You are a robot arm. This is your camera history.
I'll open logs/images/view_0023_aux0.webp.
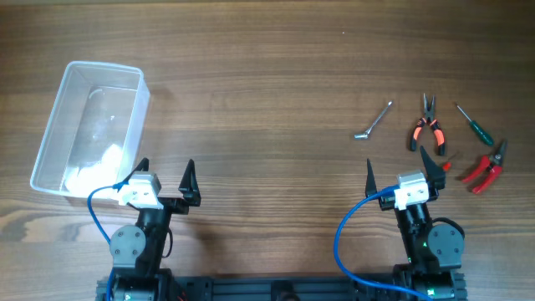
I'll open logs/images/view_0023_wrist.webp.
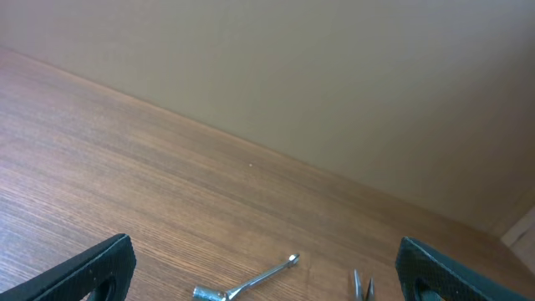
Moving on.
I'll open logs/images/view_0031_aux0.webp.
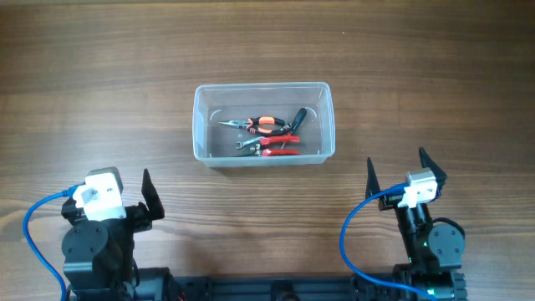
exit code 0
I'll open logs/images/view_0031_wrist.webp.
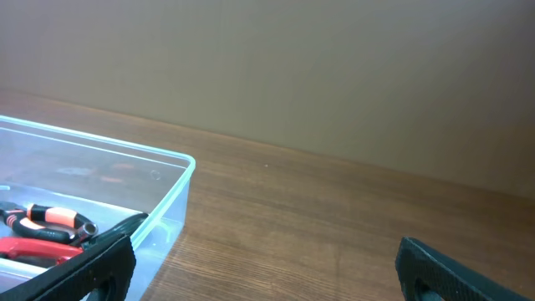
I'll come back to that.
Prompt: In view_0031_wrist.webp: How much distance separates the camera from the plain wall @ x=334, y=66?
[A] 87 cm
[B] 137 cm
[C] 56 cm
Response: C

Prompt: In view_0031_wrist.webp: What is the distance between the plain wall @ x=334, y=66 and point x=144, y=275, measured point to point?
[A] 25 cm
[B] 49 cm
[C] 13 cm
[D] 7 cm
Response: B

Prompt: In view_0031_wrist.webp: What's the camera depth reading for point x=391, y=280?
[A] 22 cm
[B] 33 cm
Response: B

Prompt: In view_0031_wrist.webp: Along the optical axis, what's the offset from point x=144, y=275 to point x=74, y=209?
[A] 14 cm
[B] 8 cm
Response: B

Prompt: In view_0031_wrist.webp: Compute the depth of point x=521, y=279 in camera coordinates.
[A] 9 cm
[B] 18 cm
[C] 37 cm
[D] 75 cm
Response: C

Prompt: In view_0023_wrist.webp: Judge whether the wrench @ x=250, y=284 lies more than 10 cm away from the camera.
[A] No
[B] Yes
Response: B

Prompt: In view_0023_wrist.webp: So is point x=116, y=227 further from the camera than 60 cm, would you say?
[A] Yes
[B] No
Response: B

